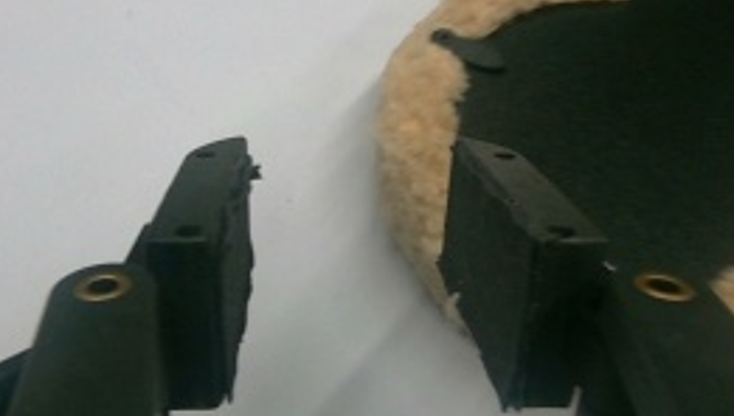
Q: What is the distance between the camera and the spot at (x=381, y=9) (cm)?
A: 21.5
Q: Would you say the spot at (x=451, y=254) lies more than 5 centimeters from where the camera is? Reply YES or NO.
A: YES
Q: the depth at the spot at (x=167, y=63) (cm)?
A: 19.7
Q: Say which is nearer to the lens: the spot at (x=21, y=125) or the spot at (x=133, y=18).
A: spot at (x=21, y=125)
